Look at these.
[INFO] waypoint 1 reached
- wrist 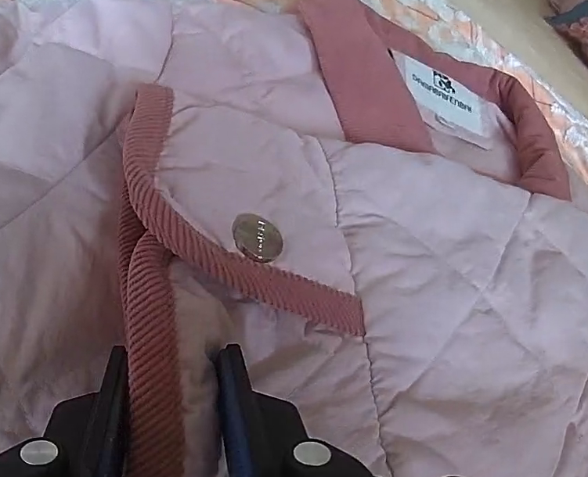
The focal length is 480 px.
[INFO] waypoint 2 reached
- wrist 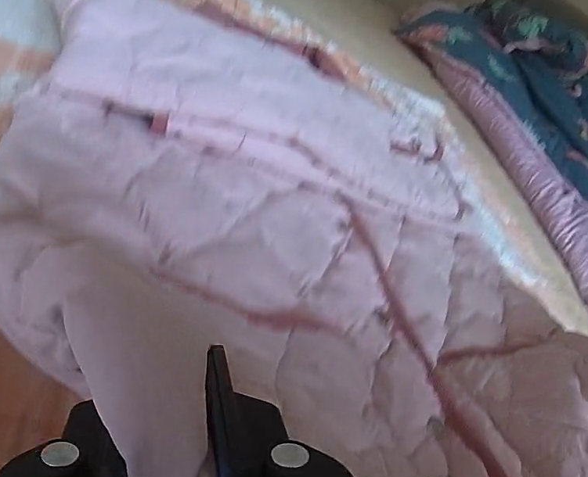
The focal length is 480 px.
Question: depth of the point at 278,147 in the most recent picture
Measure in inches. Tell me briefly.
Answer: That's 15.9 inches.

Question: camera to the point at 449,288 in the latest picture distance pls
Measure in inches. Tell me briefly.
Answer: Maybe 18.1 inches.

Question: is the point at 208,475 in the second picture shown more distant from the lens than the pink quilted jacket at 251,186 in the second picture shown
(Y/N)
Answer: N.

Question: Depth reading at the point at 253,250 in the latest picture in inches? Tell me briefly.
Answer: Maybe 12.7 inches.

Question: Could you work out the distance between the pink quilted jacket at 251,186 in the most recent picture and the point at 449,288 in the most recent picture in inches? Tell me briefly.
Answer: About 8.8 inches, straight-line.

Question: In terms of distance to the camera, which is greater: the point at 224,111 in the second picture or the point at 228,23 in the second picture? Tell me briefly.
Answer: Probably the point at 228,23 in the second picture.

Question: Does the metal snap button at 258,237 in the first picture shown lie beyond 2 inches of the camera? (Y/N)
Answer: Y.

